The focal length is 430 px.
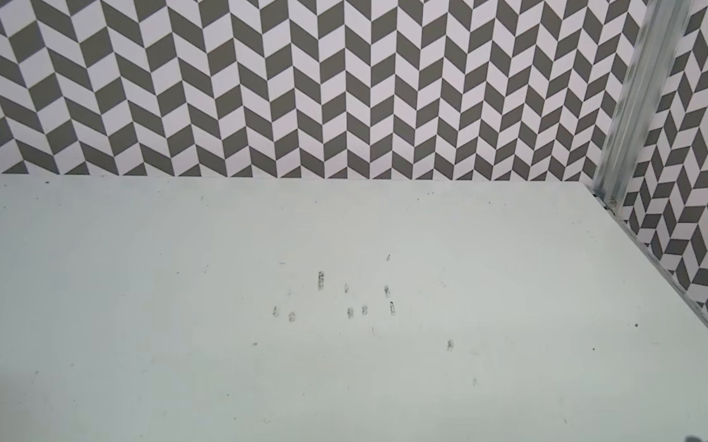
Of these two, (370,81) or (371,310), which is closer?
(371,310)

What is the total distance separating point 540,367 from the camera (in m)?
0.280

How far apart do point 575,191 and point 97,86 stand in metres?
0.516

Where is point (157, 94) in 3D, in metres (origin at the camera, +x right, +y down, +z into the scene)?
(-0.182, -0.114, 0.461)

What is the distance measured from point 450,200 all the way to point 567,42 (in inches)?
8.13

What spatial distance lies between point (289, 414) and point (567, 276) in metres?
0.257

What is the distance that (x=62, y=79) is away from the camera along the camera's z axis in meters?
0.455

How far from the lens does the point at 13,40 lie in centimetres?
43.9

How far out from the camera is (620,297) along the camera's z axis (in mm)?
338

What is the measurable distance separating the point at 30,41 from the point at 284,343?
34.7 centimetres

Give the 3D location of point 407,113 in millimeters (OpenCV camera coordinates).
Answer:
(64, -111, 471)

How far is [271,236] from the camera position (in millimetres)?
399

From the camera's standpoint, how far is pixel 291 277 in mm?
355

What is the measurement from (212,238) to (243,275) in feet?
0.189

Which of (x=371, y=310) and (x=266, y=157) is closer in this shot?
(x=371, y=310)

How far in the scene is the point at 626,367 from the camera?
0.913 ft

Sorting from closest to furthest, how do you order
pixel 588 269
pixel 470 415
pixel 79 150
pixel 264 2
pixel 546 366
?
pixel 470 415
pixel 546 366
pixel 588 269
pixel 264 2
pixel 79 150

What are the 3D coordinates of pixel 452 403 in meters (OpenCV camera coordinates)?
(0.063, 0.106, 0.259)

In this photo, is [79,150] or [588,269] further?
[79,150]

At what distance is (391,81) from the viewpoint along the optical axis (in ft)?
1.489

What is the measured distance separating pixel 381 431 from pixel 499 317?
12.9 centimetres

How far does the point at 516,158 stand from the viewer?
1.647 feet

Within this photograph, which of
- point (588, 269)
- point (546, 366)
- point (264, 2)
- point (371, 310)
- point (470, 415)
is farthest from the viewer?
point (264, 2)
